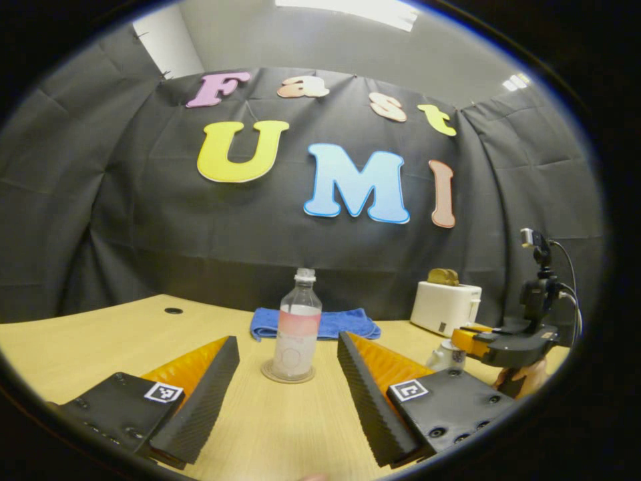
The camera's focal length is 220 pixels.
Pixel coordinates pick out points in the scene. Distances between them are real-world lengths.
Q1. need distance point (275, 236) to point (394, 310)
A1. approx. 52.7 cm

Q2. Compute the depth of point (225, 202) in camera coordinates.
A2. approx. 67.5 cm

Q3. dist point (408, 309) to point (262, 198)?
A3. approx. 70.3 cm

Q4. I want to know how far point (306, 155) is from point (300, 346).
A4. approx. 70.2 cm

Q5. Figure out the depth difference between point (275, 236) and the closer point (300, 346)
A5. approx. 38.8 cm

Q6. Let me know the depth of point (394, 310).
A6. approx. 71.7 cm

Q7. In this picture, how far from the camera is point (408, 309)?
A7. approx. 72.4 cm

